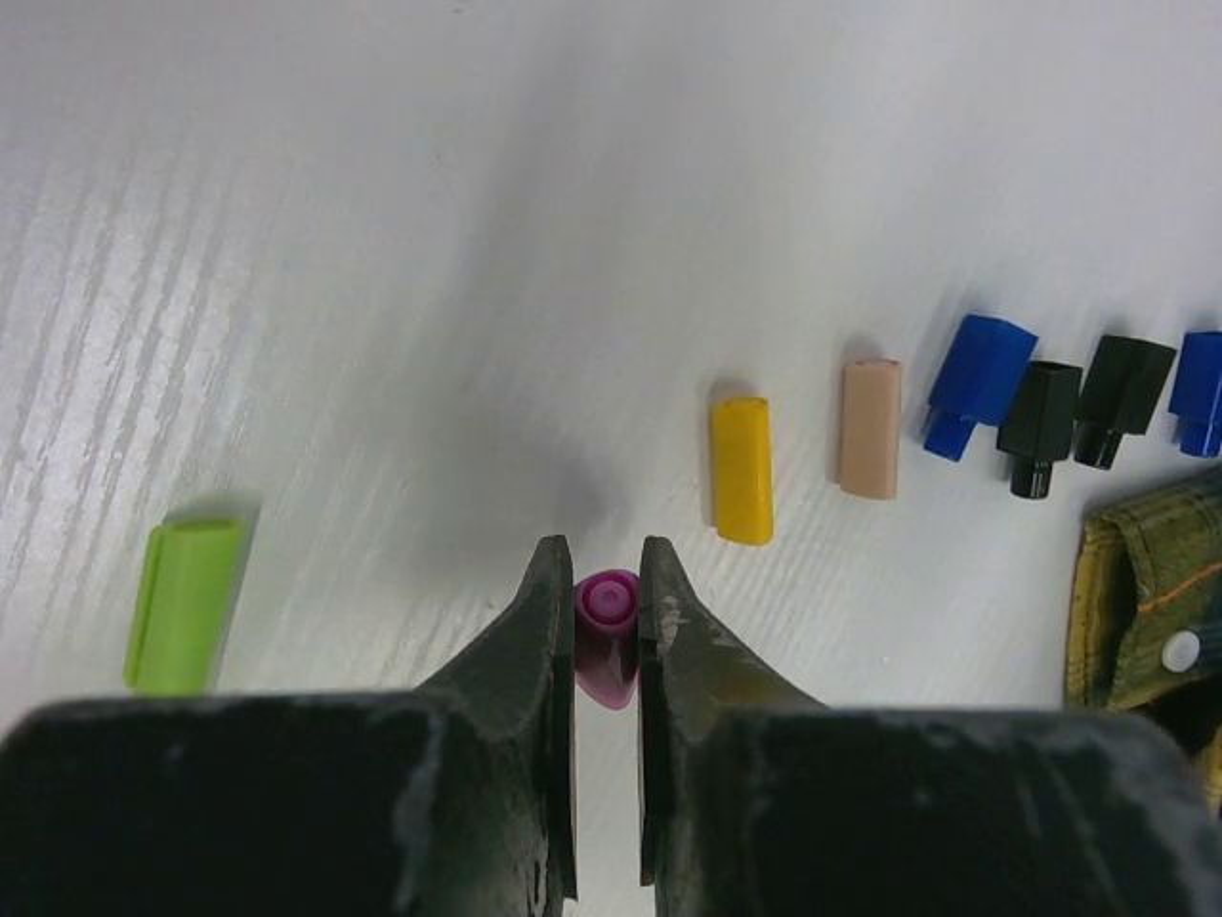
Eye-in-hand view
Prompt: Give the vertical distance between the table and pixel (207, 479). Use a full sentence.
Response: Relative to the table, the height of pixel (207, 479) is 0.0 inches.

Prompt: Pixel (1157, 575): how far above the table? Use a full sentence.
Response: Pixel (1157, 575) is 0.7 inches above the table.

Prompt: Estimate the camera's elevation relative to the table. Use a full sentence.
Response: The camera is 5.5 inches above the table.

